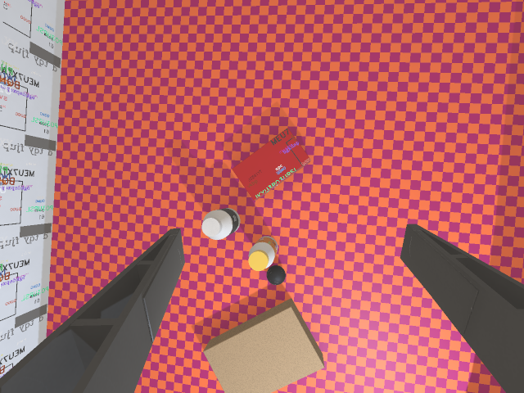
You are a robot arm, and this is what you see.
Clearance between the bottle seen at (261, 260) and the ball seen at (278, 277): 0.5 inches
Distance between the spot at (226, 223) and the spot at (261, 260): 3.5 inches
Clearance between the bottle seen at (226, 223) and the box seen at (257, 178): 1.8 inches
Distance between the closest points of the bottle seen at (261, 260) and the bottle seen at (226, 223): 1.8 inches
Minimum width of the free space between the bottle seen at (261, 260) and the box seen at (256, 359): 3.4 inches
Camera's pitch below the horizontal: 82°
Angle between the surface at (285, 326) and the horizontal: 0°
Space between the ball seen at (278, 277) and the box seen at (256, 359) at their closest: 1.5 inches
